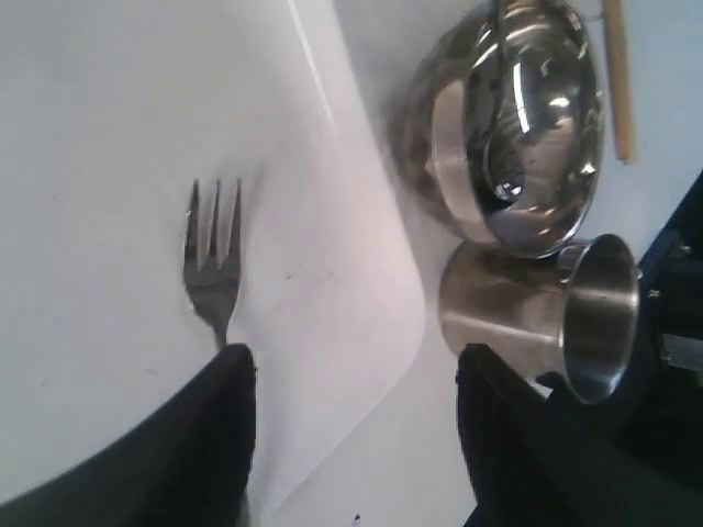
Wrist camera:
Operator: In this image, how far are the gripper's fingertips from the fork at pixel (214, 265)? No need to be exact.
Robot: The Euclidean distance from the gripper fingertips to the fork at pixel (214, 265) is 4 in.
